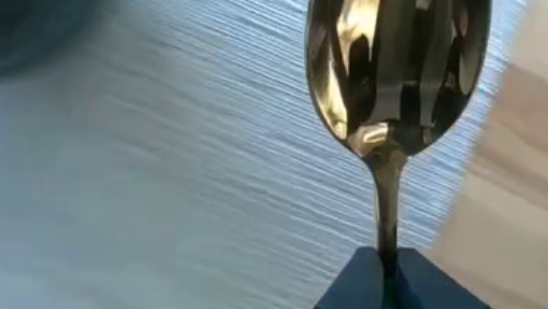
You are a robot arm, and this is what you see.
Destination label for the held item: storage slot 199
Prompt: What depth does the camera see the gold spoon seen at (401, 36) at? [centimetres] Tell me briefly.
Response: Looks like 8.6 cm.

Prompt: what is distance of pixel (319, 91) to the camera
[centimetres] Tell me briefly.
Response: About 9.3 cm.

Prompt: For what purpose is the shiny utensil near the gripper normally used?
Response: Eating or stirring food

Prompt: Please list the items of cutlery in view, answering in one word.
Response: Spoon

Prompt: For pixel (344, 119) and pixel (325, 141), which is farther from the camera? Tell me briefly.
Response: It's pixel (325, 141).

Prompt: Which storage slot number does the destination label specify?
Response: The destination label specifies storage slot 199.

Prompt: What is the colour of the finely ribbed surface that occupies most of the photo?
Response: Silvery grey

